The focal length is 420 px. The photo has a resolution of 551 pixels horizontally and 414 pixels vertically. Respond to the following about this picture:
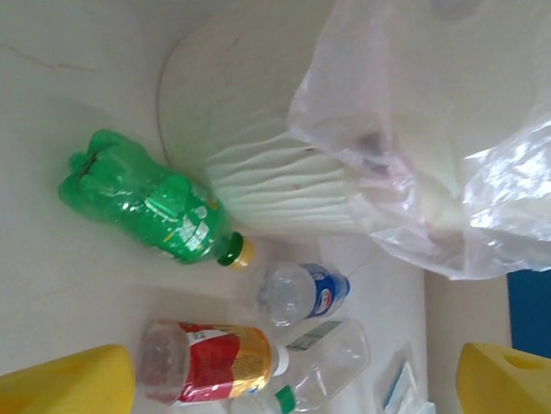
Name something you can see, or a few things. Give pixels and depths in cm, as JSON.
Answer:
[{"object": "crinkly translucent white bag", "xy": [457, 168], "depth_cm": 19.5}]

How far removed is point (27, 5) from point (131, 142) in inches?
4.72

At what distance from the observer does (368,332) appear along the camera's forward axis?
58.4 cm

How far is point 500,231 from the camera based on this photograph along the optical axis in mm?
231

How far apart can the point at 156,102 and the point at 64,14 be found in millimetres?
91

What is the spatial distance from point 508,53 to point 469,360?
0.440 ft

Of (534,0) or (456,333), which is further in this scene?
(456,333)

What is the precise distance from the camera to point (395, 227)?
0.827ft

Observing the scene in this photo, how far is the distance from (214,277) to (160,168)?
0.13m

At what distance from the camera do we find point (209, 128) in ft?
1.04

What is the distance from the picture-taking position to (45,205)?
287 millimetres

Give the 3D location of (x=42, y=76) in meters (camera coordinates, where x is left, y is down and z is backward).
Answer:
(0.163, -0.091, -0.295)

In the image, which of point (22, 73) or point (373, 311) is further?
point (373, 311)

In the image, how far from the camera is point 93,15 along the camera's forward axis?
33.0cm

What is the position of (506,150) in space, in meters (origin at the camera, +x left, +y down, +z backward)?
(-0.101, -0.024, -0.180)

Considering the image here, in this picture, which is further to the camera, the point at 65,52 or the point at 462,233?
the point at 65,52

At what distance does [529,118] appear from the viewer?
0.552 ft

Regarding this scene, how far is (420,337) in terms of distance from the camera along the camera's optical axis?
714 mm
